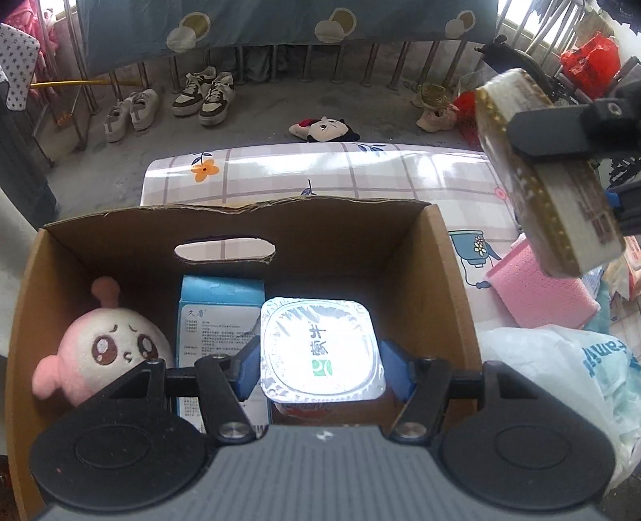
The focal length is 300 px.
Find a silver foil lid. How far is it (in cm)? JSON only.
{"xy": [319, 348], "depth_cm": 12.9}
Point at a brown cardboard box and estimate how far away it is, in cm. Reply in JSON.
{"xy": [386, 255], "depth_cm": 23.0}
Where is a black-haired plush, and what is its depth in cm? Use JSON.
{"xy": [315, 131], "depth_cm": 89.6}
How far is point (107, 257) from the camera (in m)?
0.197
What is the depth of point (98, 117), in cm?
100.7
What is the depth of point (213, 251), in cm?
26.4
